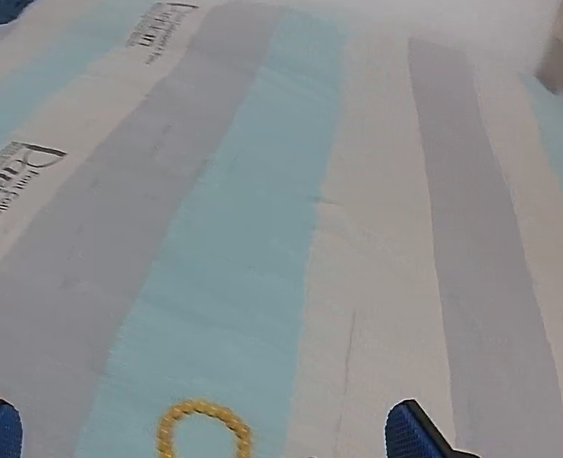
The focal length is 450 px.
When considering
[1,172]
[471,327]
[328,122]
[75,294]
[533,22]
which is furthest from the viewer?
[533,22]

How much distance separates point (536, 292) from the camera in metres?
0.494

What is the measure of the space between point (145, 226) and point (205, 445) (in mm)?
241

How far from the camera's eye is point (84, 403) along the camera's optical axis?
293mm

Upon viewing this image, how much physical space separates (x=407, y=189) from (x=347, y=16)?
63.1 centimetres

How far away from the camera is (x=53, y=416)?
0.915 ft

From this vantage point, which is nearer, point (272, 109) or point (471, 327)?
point (471, 327)

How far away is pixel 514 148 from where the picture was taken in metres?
0.754

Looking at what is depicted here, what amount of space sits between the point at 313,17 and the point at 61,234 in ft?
2.647

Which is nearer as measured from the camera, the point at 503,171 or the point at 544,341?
the point at 544,341

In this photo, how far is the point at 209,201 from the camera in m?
0.500

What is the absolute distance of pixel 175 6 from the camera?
91.6 centimetres

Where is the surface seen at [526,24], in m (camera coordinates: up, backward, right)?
(0.529, -0.952, 0.642)

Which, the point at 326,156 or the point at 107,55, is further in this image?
the point at 107,55

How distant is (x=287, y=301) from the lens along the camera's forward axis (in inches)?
16.22

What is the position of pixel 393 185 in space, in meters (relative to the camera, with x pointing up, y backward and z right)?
(0.060, -0.597, 0.152)

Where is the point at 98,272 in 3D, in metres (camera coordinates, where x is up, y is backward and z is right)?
(-0.038, -0.393, -0.168)

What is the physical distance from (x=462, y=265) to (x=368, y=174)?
17.8 centimetres

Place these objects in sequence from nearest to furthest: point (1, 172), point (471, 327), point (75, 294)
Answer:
point (75, 294)
point (471, 327)
point (1, 172)

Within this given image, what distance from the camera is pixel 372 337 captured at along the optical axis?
39.8 cm

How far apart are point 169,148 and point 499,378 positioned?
1.536ft

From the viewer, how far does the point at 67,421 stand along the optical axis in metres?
0.279

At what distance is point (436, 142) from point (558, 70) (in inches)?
25.81
